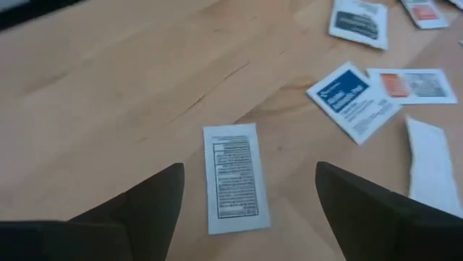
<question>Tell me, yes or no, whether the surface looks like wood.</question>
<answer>Yes, the surface is light brown with a wood-like grain.</answer>
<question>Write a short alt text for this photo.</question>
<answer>Dark gripper fingers open over a wooden surface with several small, flat printed packets scattered on it.</answer>
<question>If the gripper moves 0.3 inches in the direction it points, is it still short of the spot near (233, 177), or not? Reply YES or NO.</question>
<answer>YES.</answer>
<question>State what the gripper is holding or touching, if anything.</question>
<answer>The gripper doesn't appear to be holding anything; its dark fingers are open.</answer>
